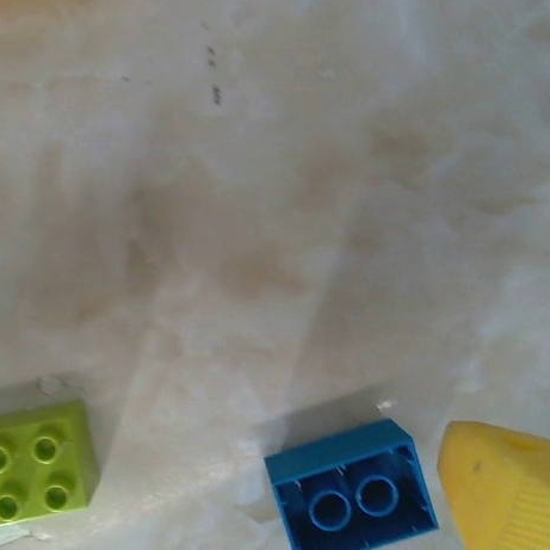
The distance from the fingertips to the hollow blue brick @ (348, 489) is 86mm.
